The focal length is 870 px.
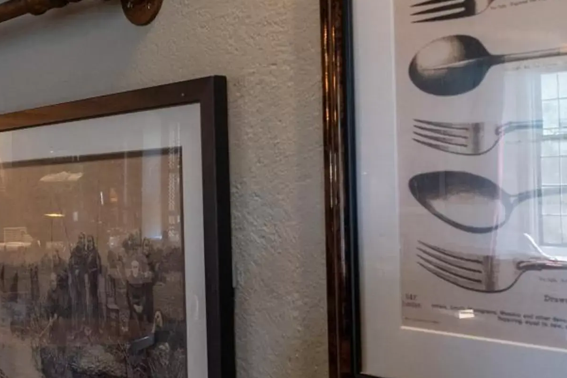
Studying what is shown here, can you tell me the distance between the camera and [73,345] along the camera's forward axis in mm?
1064

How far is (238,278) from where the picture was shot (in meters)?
0.88

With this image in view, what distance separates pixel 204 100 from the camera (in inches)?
34.7

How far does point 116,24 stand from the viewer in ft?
3.36

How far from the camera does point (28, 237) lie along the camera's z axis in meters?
1.13

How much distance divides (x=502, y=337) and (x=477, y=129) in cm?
15

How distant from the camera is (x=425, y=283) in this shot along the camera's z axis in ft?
2.35

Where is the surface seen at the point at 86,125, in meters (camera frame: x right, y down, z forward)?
(-0.24, -0.08, 1.03)

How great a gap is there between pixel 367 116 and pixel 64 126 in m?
0.47

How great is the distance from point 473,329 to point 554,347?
6cm

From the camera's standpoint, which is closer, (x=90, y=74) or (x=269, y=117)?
(x=269, y=117)

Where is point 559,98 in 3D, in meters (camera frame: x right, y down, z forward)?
(0.19, -0.06, 0.63)

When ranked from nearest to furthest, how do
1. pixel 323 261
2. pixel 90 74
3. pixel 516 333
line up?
pixel 516 333
pixel 323 261
pixel 90 74

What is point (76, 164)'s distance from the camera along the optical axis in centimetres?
105

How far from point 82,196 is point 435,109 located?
0.50 m

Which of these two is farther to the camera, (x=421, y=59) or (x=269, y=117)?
(x=269, y=117)

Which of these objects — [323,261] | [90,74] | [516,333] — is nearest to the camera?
[516,333]

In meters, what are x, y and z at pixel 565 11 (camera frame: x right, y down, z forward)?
(0.19, -0.12, 0.63)

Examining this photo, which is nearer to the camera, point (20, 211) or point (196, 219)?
point (196, 219)

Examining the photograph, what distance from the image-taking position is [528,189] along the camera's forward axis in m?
0.65

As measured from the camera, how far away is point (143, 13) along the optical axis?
0.98 meters

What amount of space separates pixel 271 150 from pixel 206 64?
0.43 ft

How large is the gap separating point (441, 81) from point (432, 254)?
0.14 metres
